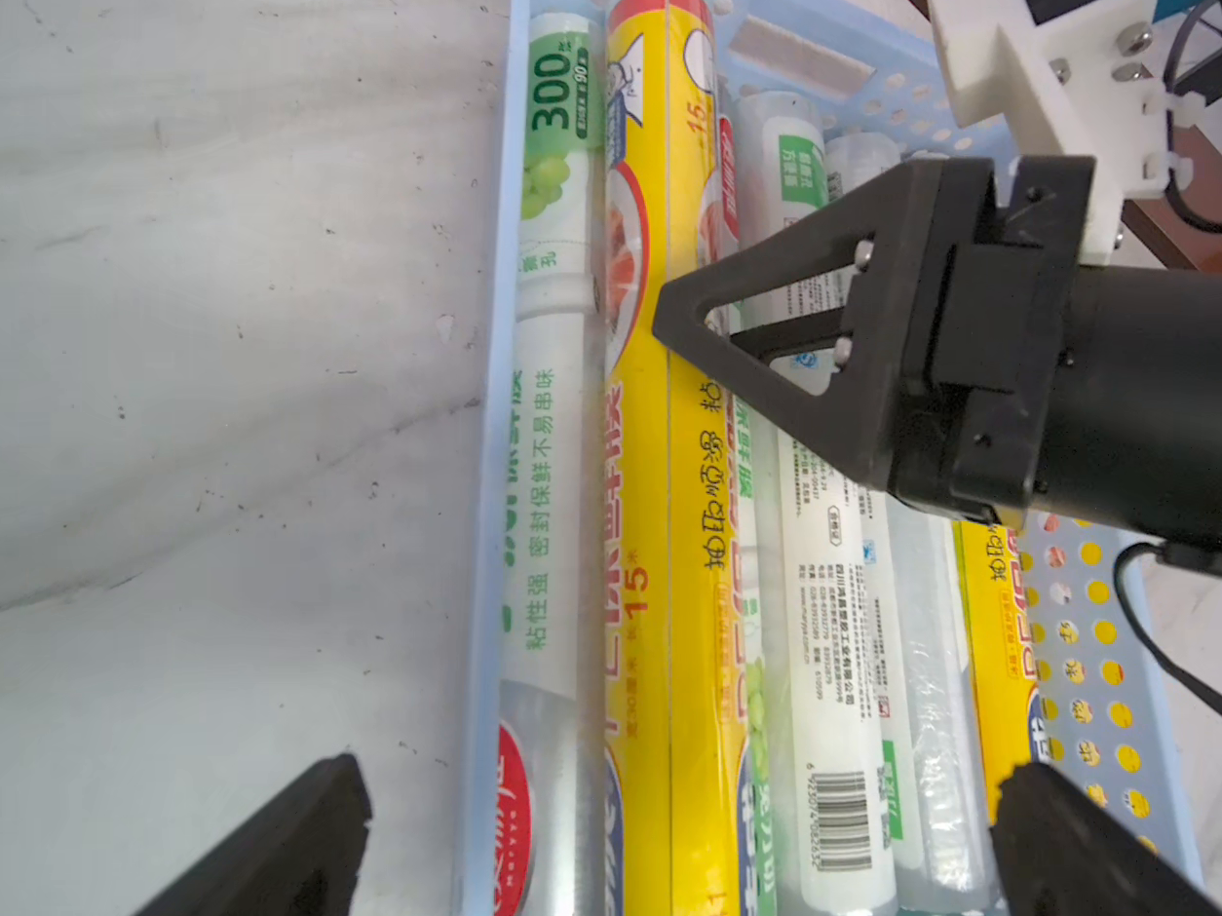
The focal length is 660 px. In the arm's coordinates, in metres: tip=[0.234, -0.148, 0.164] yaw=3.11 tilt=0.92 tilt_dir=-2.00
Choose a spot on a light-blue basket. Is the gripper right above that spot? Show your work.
Light-blue basket: pixel (492, 459)
Spot straight below the gripper: (522, 744)
Error right in the picture ≈ -0.022 m
Error up in the picture ≈ 0.063 m
Picture right, in the arm's axes = (cos(yaw), sin(yaw)) = (cos(3.11), sin(3.11)) = (-1.000, 0.032)
Picture up, in the arm's axes = (-sin(yaw), cos(yaw)) = (-0.032, -1.000)
Move = error right · picture right + error up · picture up = -0.022 · (-1.000, 0.032) + 0.063 · (-0.032, -1.000) = (0.020, -0.064) m
Goal = tip + move = (0.234, -0.148) + (0.020, -0.064) = (0.254, -0.212) m
Length of the move = √(0.020² + (-0.064)²) = 0.067 m
Lined up (within 0.02 m)? 0.067 ≥ 0.02, so no
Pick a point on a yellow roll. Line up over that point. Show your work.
Yellow roll: pixel (663, 559)
Spot straight below the gripper: (522, 744)
Error right in the picture ≈ 0.026 m
Error up in the picture ≈ 0.045 m
Picture right, in the arm's axes = (cos(yaw), sin(yaw)) = (cos(3.11), sin(3.11)) = (-1.000, 0.032)
Picture up, in the arm's axes = (-sin(yaw), cos(yaw)) = (-0.032, -1.000)
Move = error right · picture right + error up · picture up = 0.026 · (-1.000, 0.032) + 0.045 · (-0.032, -1.000) = (-0.027, -0.044) m
Goal = tip + move = (0.234, -0.148) + (-0.027, -0.044) = (0.207, -0.192) m
Length of the move = √((-0.027)² + (-0.044)²) = 0.052 m
Lined up before moving (within 0.02 m)? 0.052 ≥ 0.02, so no
